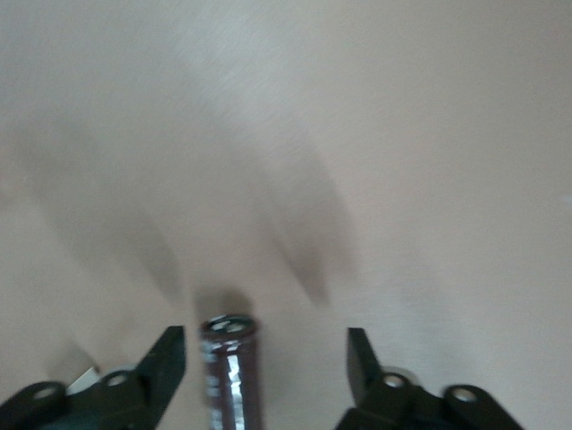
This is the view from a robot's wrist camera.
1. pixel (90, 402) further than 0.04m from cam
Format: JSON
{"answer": true}
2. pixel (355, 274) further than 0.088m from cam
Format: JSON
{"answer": true}
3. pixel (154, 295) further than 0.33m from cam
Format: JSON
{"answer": false}
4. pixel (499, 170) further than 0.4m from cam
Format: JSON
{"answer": false}
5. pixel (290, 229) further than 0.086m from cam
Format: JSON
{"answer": true}
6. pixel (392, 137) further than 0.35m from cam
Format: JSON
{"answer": false}
